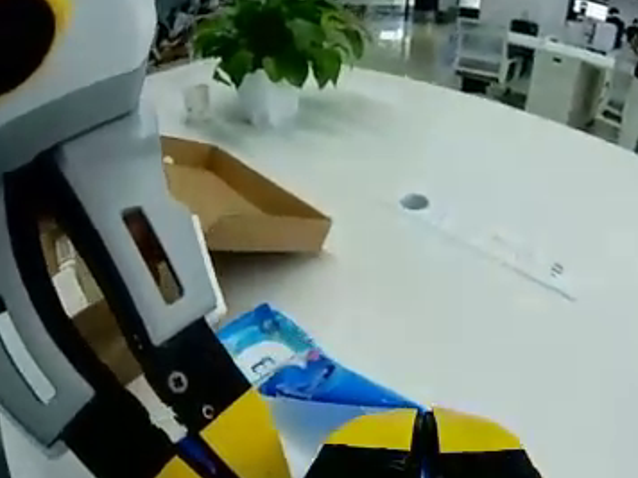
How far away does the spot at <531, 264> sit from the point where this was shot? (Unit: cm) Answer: 38.9 centimeters.
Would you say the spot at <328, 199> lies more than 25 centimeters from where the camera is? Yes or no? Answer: Yes.
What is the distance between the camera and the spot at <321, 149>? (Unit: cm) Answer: 67.4 centimeters.
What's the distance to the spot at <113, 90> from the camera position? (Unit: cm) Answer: 7.8 centimeters.
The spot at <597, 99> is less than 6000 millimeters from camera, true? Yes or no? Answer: Yes.
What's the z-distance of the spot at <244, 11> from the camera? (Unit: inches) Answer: 24.4 inches.
